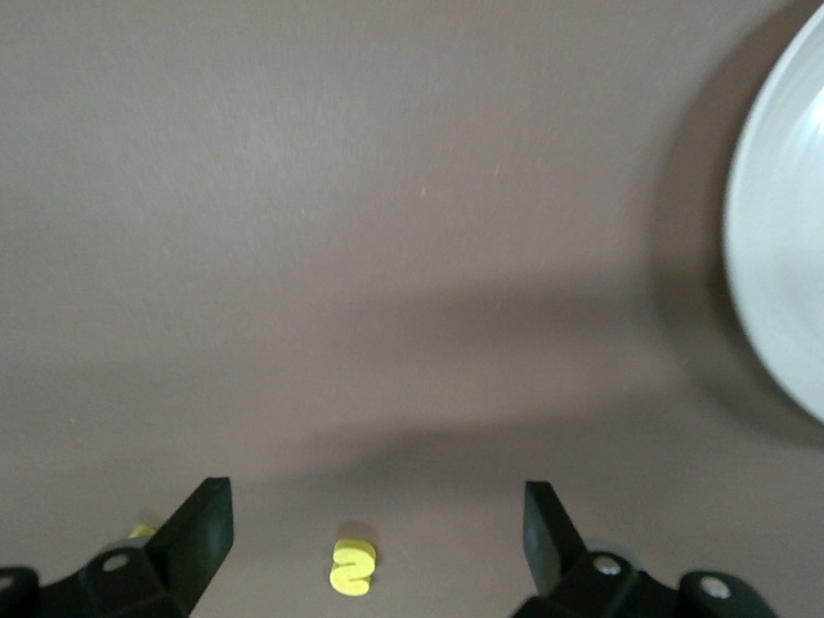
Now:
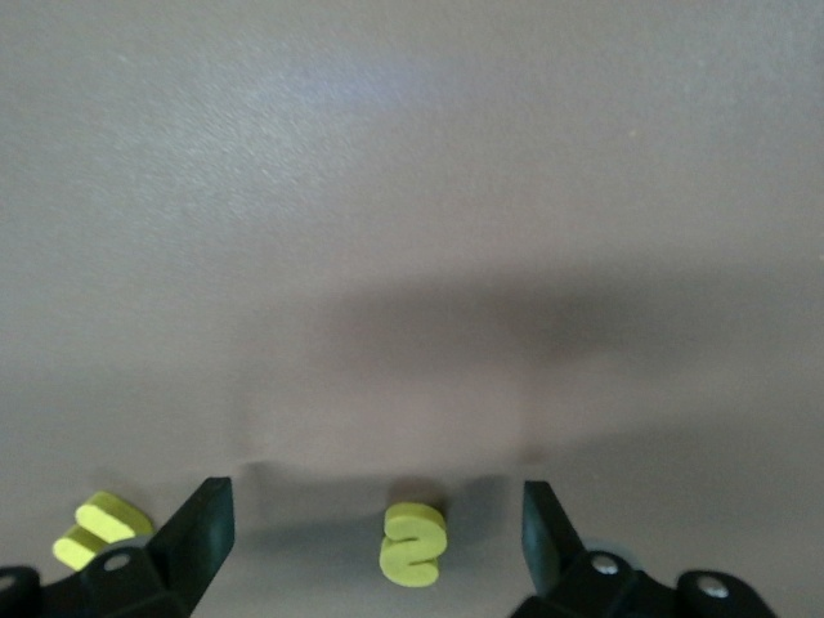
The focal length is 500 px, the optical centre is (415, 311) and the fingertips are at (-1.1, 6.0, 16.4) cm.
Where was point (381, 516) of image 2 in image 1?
[332, 546]
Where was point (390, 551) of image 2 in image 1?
[337, 571]
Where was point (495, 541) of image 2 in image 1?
[409, 567]
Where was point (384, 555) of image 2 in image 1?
[333, 574]
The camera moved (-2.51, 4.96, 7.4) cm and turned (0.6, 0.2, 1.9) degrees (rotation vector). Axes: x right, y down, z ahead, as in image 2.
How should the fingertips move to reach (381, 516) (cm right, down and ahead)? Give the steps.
In image 1: (332, 546)
Lens distortion: small
With the camera's turn undone = (332, 546) rotated by (-0.6, -0.2, -1.9) degrees = (338, 555)
Parallax in x = 338 − 381 = -43 px
Pixels from centre = 338 − 415 = -77 px
Depth = (focal length × move right − pixels from centre × move ahead) / parallax = (500 × (-2.51) − (-77) × 7.4) / (-43) = (-1255 − (-569.8)) / (-43) = -685.2 / (-43) = 15.9 cm
Right of the camera = (x − centre x) × depth / focal length = (381 − 415) × 15.9 / 500 = -1.1 cm
Down from the camera = (y − centre y) × depth / focal length = (516 − 311) × 15.9 / 500 = 6.5 cm
Offset = (right, down, depth) − fingertips = (-1.1, 6.5, 15.9) − (-1.1, 6.0, 16.4) = (0.0, 0.5, -0.5) cm
Between the fingers? yes
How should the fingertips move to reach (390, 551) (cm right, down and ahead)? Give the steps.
In image 1: (337, 571)
Lens distortion: small
With the camera's turn undone = (337, 571) rotated by (-0.6, -0.2, -1.9) degrees = (344, 580)
Parallax in x = 344 − 390 = -46 px
Pixels from centre = 344 − 415 = -71 px
Depth = (focal length × move right − pixels from centre × move ahead) / parallax = (500 × (-2.51) − (-71) × 7.4) / (-46) = (-1255 − (-525.4)) / (-46) = -729.6 / (-46) = 15.9 cm
Right of the camera = (x − centre x) × depth / focal length = (390 − 415) × 15.9 / 500 = -0.8 cm
Down from the camera = (y − centre y) × depth / focal length = (551 − 311) × 15.9 / 500 = 7.6 cm
Offset = (right, down, depth) − fingertips = (-0.8, 7.6, 15.9) − (-1.1, 6.0, 16.4) = (0.3, 1.6, -0.5) cm
Between the fingers? maybe
